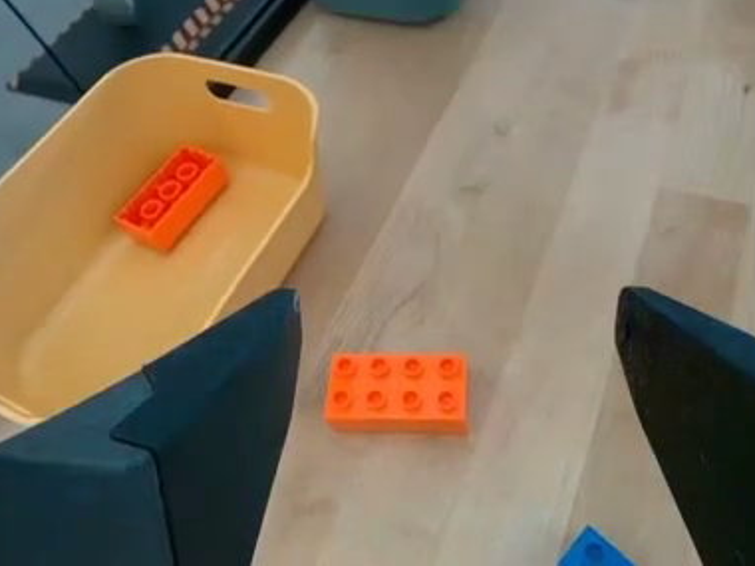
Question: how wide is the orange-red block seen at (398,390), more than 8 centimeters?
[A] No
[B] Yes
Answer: [A]

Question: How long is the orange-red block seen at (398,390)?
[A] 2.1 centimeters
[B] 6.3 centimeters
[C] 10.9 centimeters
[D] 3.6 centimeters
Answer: [B]

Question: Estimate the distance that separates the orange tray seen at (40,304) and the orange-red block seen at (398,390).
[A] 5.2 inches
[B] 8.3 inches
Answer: [B]

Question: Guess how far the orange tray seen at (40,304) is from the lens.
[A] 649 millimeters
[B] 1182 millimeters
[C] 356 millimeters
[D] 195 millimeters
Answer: [C]

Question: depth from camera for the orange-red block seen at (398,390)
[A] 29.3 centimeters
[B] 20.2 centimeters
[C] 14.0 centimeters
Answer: [A]

